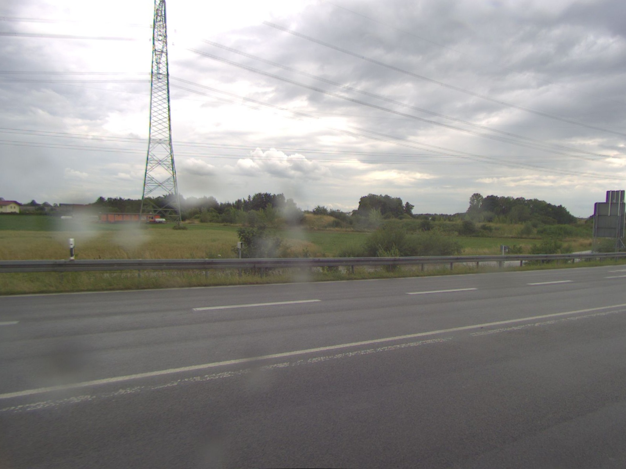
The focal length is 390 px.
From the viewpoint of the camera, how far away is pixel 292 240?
41677 millimetres

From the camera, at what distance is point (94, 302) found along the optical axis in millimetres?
8018

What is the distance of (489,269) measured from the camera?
1844 cm

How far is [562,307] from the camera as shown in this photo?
8682 mm

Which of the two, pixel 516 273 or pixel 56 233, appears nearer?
pixel 516 273

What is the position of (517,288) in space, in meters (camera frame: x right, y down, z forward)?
(6.34, 1.60, 11.99)

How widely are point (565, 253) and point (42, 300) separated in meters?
27.1

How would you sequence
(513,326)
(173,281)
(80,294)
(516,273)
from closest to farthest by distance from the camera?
(513,326)
(80,294)
(173,281)
(516,273)

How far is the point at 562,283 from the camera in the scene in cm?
1293

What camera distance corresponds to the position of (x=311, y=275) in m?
13.8

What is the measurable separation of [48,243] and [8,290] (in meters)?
26.5

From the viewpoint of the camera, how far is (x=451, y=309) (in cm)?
803

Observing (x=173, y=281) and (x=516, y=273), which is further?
(x=516, y=273)

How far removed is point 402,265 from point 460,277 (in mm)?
2881

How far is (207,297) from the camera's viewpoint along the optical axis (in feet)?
29.5

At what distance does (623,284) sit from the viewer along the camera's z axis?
44.0ft

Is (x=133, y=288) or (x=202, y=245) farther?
(x=202, y=245)

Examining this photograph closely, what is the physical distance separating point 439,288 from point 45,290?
10809 millimetres

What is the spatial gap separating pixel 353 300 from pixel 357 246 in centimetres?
3123

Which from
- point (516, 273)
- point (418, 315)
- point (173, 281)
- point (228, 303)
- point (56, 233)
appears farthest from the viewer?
point (56, 233)

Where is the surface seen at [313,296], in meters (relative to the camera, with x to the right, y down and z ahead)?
(0.01, 1.48, 9.54)

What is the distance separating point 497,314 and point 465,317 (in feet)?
2.92

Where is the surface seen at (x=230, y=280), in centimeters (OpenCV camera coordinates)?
(-266, 141, 1236)
